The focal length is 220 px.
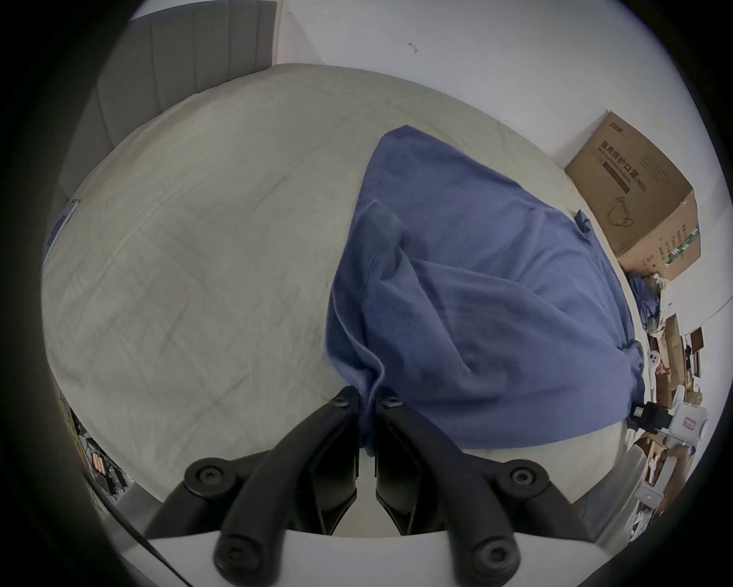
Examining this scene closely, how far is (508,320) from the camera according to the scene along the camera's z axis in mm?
148

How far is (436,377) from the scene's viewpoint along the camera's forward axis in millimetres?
123

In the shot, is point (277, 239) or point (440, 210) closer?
point (277, 239)

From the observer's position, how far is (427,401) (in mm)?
121

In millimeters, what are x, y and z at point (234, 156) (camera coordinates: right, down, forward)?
(-144, -150, 175)

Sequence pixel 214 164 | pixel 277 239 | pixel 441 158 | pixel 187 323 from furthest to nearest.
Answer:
pixel 441 158
pixel 214 164
pixel 277 239
pixel 187 323

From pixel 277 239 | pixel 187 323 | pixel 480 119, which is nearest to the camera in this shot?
pixel 187 323

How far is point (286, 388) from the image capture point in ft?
0.34

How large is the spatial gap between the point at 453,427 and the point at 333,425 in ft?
0.29

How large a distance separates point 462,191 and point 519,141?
678 mm

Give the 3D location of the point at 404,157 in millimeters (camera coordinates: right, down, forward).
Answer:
(44, -162, 222)

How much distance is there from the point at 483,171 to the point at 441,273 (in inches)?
8.39

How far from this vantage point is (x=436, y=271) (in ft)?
0.53

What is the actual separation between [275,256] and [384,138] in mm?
222

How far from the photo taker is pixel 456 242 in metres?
0.18

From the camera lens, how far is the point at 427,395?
12.1 cm

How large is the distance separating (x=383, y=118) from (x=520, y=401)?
1.349 feet

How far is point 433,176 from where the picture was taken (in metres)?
0.22

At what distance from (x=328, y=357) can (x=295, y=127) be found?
28.3cm

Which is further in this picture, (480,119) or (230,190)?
(480,119)

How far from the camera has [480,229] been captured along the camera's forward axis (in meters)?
0.20

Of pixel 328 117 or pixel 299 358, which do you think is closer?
pixel 299 358

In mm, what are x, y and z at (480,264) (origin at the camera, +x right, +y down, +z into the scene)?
(101, -26, 174)
